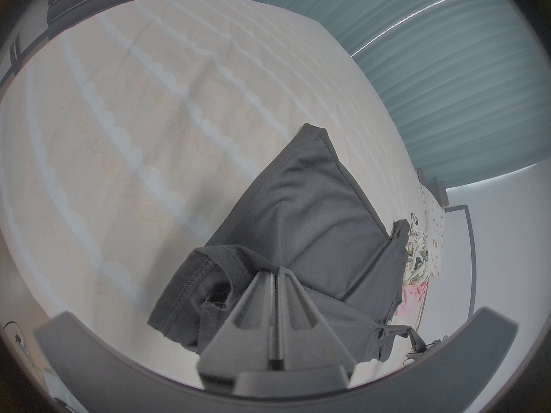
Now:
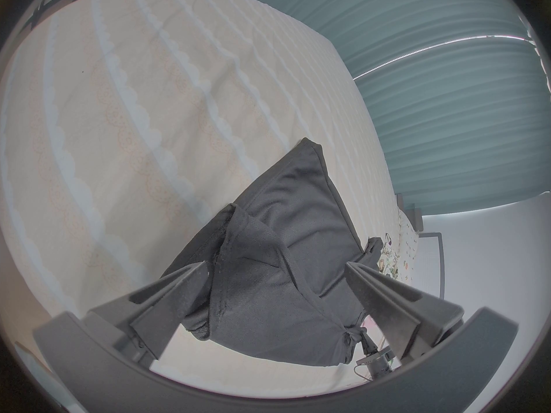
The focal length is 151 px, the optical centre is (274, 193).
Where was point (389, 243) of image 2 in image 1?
[416, 223]
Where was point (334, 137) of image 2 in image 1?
[340, 118]
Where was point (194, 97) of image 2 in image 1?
[172, 105]
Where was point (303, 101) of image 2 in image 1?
[298, 85]
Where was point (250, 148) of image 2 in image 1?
[243, 146]
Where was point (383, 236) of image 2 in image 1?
[409, 217]
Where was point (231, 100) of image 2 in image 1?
[214, 99]
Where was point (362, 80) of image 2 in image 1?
[361, 55]
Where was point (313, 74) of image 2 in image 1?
[305, 56]
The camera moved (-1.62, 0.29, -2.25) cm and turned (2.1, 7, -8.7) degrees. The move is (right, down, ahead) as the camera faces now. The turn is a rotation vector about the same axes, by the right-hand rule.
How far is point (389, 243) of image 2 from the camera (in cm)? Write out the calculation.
In image 1: (416, 223)
Lens distortion: too large to triangulate
Depth ≈ 68.3 cm
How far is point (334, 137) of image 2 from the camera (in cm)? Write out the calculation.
In image 1: (340, 118)
Lens distortion: too large to triangulate
Depth ≈ 35.9 cm
